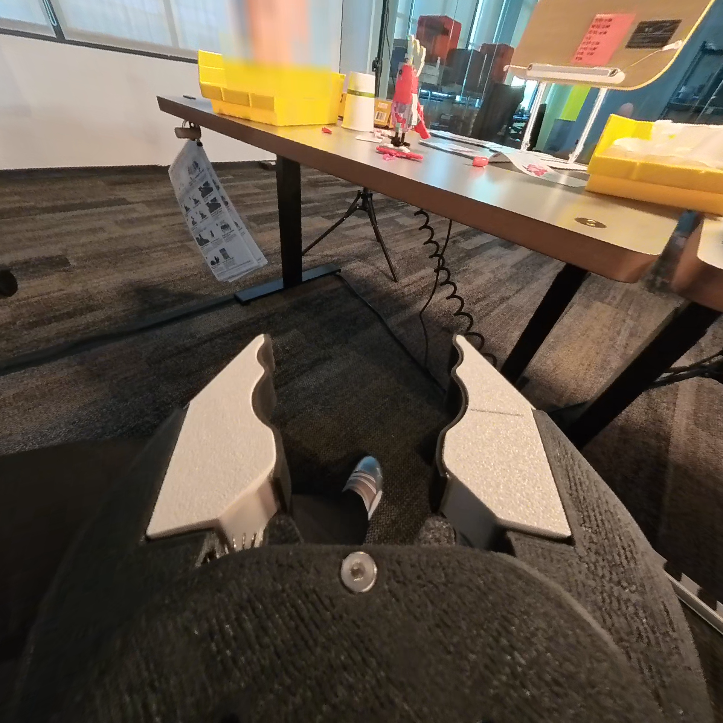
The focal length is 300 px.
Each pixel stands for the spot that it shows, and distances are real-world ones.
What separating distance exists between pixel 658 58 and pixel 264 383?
3.149 ft

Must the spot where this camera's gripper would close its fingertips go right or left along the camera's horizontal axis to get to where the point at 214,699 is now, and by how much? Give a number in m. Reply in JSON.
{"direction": "left", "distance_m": 0.018}

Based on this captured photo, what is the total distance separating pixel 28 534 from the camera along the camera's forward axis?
0.238 meters

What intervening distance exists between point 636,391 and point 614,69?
0.650 metres

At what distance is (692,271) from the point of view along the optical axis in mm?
279

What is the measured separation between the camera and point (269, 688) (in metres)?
0.039

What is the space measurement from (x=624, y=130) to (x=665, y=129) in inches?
2.14

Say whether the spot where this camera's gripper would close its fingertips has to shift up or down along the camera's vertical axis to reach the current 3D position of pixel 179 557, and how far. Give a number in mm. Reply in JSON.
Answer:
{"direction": "down", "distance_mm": 50}

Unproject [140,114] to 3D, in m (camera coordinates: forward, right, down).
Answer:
(2.426, -1.766, -1.974)

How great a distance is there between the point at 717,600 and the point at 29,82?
4005 mm

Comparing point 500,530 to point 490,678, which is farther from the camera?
point 500,530

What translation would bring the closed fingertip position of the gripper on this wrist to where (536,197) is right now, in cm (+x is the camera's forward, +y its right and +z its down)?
(28.6, 25.4, -22.4)

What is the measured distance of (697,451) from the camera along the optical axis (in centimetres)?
99.9

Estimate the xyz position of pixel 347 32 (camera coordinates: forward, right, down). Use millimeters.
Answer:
(3141, -146, -3407)

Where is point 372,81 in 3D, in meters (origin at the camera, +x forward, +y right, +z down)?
(0.745, 0.027, -0.688)

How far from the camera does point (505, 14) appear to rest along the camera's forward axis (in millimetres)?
4591

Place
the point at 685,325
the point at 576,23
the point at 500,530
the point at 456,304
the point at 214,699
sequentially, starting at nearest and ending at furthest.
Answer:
the point at 214,699, the point at 500,530, the point at 685,325, the point at 576,23, the point at 456,304

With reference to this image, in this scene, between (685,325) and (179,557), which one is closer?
(179,557)

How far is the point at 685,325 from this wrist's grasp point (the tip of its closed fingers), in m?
0.694

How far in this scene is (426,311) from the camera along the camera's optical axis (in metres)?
1.455

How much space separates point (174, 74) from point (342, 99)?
2.724 meters

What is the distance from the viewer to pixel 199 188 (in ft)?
3.547

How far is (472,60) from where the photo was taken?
4.016 meters

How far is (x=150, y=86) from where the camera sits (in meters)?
2.391

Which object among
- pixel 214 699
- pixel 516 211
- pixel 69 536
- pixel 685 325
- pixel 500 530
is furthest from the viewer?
pixel 685 325

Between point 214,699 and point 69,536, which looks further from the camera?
point 69,536
